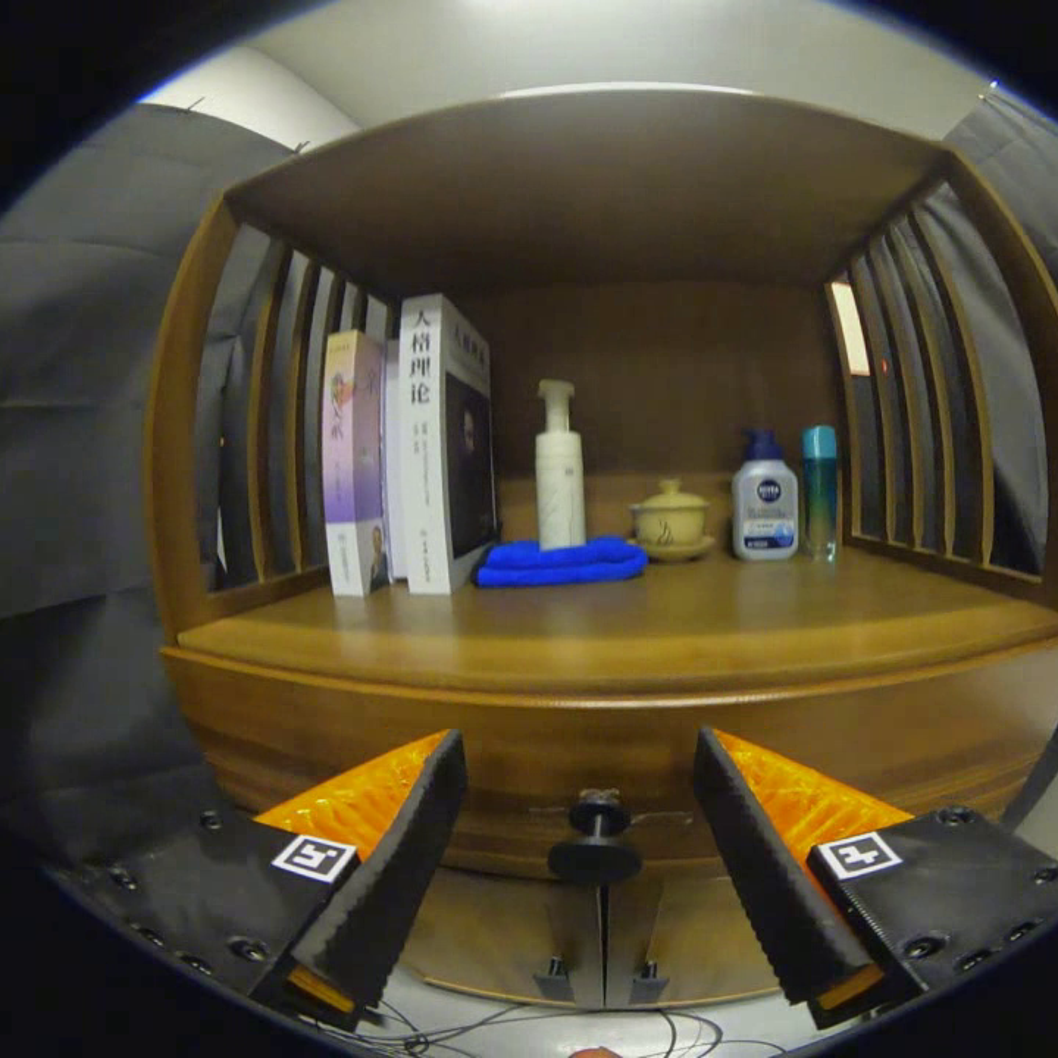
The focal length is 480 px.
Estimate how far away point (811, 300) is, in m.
0.467
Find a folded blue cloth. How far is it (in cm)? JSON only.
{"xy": [563, 562], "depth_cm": 37.4}
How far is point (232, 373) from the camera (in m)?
0.664
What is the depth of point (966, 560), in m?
0.284
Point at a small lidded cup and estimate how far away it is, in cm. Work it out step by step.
Position in the image: (673, 519)
Edge pixels: (633, 524), (709, 517)
Apparent size = sqrt((709 - 633)^2 + (524 - 517)^2) = 76 px
Physical size: about 7.2 cm
Depth = focal length * physical size / apparent size = 480 * 7.2 / 76 = 45.5 cm
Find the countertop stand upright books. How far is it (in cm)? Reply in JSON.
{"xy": [415, 448], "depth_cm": 33.5}
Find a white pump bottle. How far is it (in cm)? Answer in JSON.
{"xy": [560, 472], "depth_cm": 41.9}
